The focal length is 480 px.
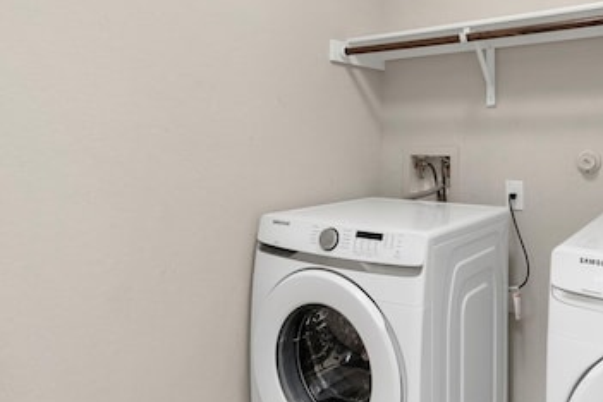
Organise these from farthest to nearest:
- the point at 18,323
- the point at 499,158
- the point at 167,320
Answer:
the point at 499,158 → the point at 167,320 → the point at 18,323

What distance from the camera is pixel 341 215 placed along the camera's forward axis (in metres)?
1.61

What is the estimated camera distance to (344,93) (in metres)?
2.03

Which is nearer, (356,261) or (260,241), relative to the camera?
(356,261)

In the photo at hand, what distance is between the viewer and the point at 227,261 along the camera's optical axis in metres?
1.67

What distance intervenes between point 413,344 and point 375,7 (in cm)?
155

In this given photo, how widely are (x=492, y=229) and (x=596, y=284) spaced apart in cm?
61

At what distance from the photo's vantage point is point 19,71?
4.00 ft

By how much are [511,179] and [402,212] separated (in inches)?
20.4

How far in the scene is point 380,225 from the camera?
138 cm

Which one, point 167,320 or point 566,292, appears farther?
point 167,320

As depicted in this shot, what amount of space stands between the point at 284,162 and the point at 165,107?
0.49 metres

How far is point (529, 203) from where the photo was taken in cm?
176

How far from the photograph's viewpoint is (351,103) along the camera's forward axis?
6.79 feet

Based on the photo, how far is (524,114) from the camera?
1.75m

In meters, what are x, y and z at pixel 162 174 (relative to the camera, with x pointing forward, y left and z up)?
(1.49, 0.38, 0.09)

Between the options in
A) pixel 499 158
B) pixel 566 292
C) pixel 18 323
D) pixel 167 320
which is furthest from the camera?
pixel 499 158

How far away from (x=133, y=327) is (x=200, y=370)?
0.28 meters

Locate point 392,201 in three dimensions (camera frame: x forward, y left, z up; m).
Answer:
(1.94, -0.38, 0.00)

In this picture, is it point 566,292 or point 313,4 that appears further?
point 313,4

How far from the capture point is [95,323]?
1403mm

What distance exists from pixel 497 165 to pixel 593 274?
95 centimetres

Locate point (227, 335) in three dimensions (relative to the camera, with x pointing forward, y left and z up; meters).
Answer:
(1.69, 0.22, -0.43)
